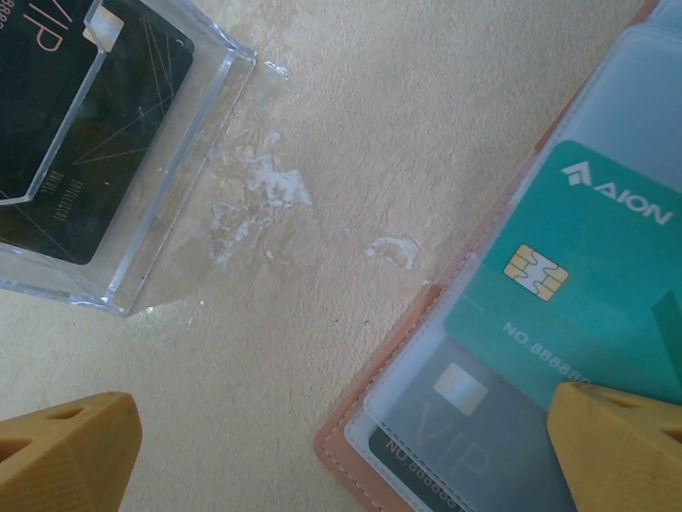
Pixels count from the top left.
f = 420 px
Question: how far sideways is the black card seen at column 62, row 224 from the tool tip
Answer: The lateral move that lines the hand up with the black card seen at column 62, row 224 is 9.4 centimetres to the left.

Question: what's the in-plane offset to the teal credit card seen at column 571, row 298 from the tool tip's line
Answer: Aligning the claw with the teal credit card seen at column 571, row 298 in the gripper's own frame takes 5.0 centimetres to the right and 2.4 centimetres up.

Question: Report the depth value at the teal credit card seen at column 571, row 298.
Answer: As far as I can tell, the teal credit card seen at column 571, row 298 is 8.8 centimetres from the camera.

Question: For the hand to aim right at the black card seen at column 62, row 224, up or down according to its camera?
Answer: Pointing the TCP at the black card seen at column 62, row 224 means moving it in the image up.

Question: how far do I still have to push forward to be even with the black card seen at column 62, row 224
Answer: The axial distance from the jaws to the black card seen at column 62, row 224 is 5.9 centimetres.

